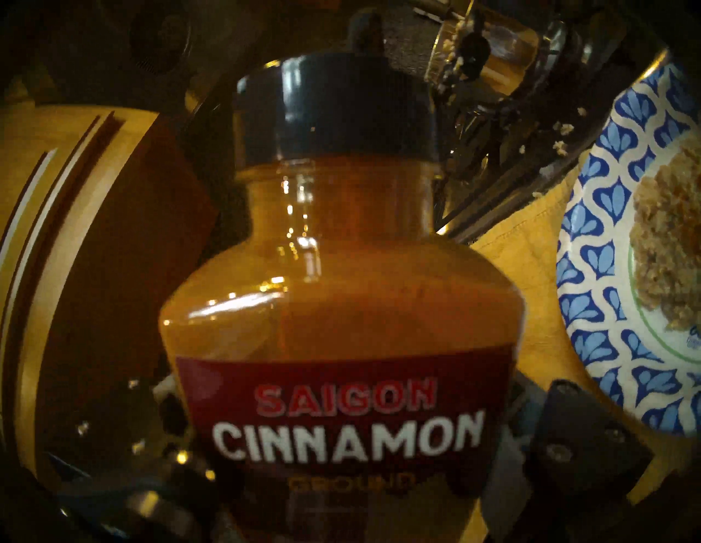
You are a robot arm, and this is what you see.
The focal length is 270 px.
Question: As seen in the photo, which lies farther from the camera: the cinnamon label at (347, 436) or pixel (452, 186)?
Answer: My answer is pixel (452, 186).

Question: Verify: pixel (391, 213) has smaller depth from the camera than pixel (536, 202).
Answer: Yes

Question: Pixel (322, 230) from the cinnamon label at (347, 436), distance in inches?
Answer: Around 1.8 in.

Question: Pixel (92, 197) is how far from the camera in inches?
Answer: 10.0 in from the camera.

